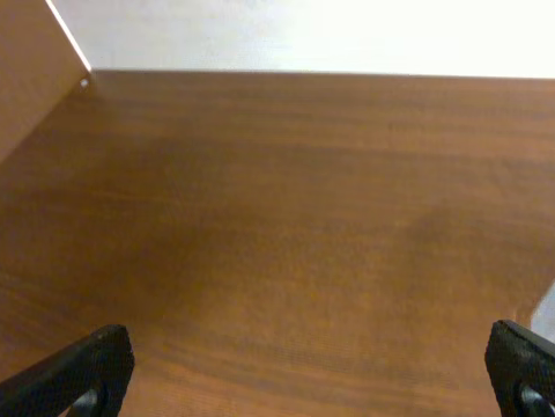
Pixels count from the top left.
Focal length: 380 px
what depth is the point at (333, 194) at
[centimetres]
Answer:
39.6 centimetres
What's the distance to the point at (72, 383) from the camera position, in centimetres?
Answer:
7.6 centimetres
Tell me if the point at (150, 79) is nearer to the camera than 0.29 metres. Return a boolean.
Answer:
false
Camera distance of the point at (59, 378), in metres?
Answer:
0.073 metres
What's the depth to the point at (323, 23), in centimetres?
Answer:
47.9 centimetres
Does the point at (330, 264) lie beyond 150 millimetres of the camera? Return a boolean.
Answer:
true
